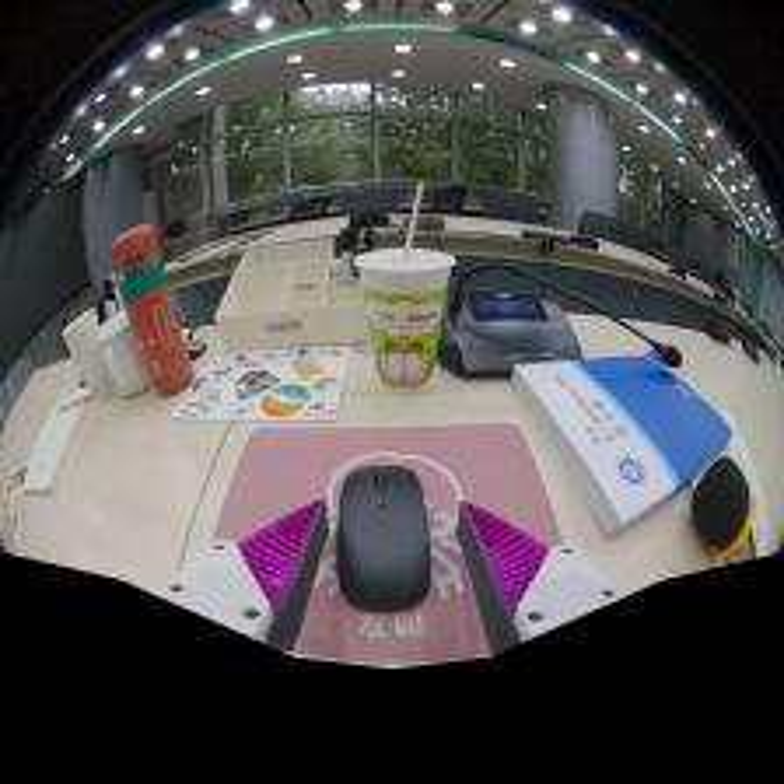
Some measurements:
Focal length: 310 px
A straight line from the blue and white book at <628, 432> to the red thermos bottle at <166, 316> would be 521 millimeters long.
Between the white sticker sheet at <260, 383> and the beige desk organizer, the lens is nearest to the white sticker sheet.
